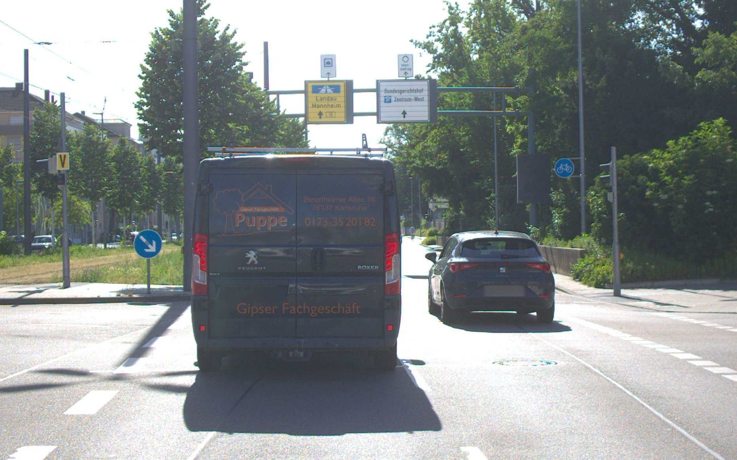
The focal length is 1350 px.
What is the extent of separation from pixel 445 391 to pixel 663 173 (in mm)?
25984

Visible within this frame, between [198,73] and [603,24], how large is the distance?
21.2 meters

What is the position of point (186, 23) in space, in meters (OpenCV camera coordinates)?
(-5.07, -5.72, 37.52)

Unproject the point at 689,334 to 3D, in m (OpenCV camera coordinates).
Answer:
(4.35, 1.41, 18.23)

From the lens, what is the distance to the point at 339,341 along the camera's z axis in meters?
12.5

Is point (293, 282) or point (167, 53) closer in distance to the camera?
point (293, 282)

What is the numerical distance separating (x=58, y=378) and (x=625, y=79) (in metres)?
31.9

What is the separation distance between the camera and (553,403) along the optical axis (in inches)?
438

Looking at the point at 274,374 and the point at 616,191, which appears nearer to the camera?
the point at 274,374

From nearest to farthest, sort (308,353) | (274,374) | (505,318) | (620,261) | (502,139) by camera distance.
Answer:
1. (308,353)
2. (274,374)
3. (505,318)
4. (620,261)
5. (502,139)

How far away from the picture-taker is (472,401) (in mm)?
11335

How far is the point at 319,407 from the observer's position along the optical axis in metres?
11.0

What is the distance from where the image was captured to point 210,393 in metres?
11.7

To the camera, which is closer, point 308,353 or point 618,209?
point 308,353

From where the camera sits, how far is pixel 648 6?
170 ft

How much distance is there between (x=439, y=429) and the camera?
9896mm

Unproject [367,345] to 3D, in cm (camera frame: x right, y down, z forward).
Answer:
(-1, 106, 1241)

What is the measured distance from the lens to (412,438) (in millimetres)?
9523

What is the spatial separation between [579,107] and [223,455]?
42.6 meters

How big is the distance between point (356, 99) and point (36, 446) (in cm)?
4366

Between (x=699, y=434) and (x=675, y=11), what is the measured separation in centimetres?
4632

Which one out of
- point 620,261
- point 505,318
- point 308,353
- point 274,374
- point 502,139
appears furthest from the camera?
point 502,139

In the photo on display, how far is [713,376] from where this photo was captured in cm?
1295
